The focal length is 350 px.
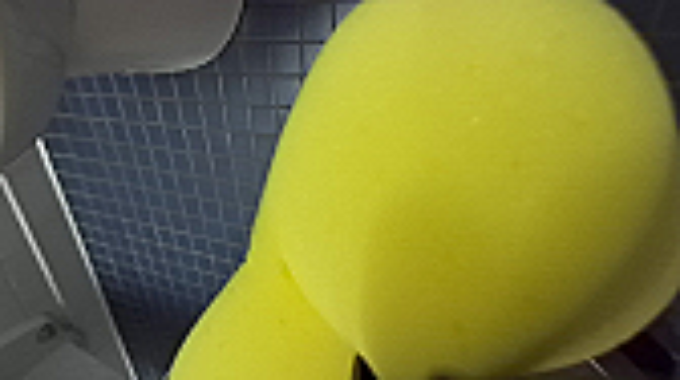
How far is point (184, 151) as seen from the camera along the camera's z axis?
2.333 feet

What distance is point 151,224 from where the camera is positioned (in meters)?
0.851

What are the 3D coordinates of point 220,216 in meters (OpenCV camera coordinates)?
(-0.235, 0.049, 0.756)

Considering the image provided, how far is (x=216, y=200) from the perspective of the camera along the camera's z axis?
2.423 ft

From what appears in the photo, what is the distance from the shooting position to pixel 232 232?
0.765 meters

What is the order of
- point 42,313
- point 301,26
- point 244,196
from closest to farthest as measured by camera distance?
point 301,26, point 244,196, point 42,313

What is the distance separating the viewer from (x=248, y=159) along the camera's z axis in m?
0.661

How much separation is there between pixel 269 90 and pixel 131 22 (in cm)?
21.9

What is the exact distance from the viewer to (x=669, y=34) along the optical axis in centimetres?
39.5

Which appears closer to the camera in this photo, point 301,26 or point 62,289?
point 301,26

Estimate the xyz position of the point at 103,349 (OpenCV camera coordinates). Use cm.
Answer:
(-72.0, 49.7, 111.3)

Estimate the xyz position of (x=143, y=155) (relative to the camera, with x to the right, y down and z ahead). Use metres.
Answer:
(-0.402, -0.081, 0.759)

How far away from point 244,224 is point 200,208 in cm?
11.2

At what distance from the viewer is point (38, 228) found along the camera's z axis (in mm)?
903

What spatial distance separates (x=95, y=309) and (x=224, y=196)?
0.699m

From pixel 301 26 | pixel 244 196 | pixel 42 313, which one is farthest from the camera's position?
pixel 42 313

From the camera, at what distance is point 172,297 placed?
3.146ft

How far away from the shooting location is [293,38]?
1.734 ft

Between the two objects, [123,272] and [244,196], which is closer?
[244,196]

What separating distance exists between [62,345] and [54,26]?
1003 millimetres

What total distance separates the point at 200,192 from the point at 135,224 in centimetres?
26.0

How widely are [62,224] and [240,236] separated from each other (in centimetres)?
56.8
